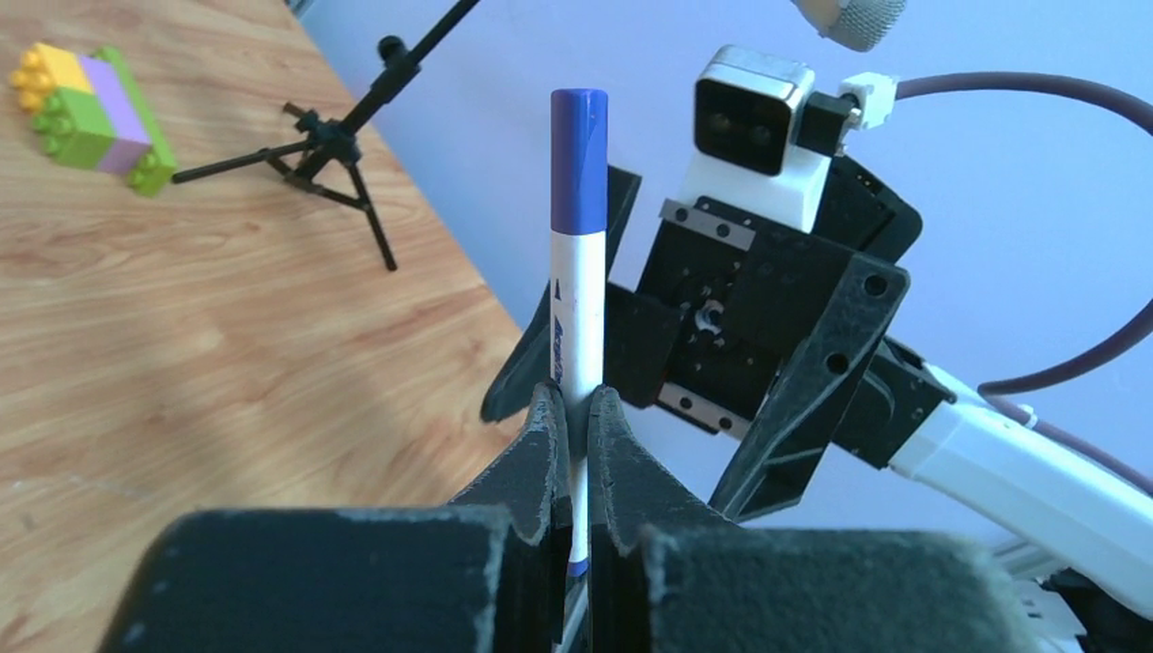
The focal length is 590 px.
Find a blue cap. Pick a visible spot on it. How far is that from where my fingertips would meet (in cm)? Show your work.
Where the fingertips would meet: pixel (581, 401), depth ≈ 14.9 cm
Blue cap: pixel (578, 102), depth ≈ 11.9 cm
Ahead = object depth - fingertip depth = 11.9 - 14.9 = -3.0 cm
Right of the fingertips ≈ 0.0 cm
Down from the fingertips ≈ -6.4 cm
Straight-line distance = √(ahead² + right² + down²) = √((-3.0)² + 0.0² + (-6.4)²) = 7.1 cm
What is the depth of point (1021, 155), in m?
0.56
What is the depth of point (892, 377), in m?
0.31
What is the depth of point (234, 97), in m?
0.50
